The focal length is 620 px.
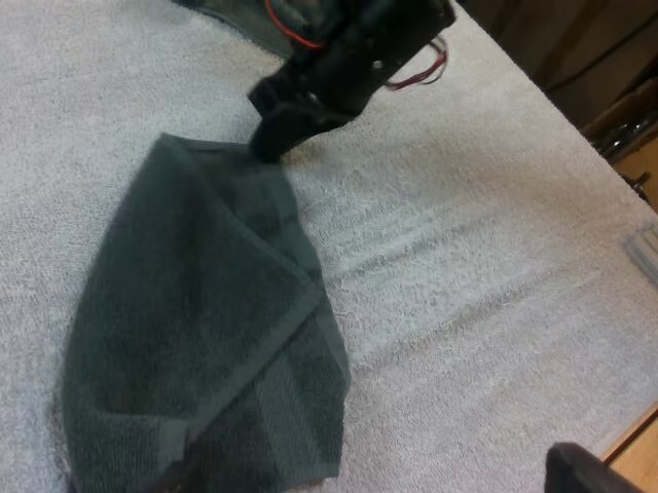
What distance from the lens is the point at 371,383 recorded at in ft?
1.436

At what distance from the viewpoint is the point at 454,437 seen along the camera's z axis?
436 millimetres

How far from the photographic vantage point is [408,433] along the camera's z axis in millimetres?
425

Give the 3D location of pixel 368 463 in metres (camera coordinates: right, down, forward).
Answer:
(0.016, 0.134, 0.408)

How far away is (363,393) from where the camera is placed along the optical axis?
433mm

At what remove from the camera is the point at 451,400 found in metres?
0.447

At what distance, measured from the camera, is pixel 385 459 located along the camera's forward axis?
0.412 m

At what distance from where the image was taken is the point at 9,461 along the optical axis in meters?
0.352

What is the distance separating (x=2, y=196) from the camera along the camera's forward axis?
0.430 meters

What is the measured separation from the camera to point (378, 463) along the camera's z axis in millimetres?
410
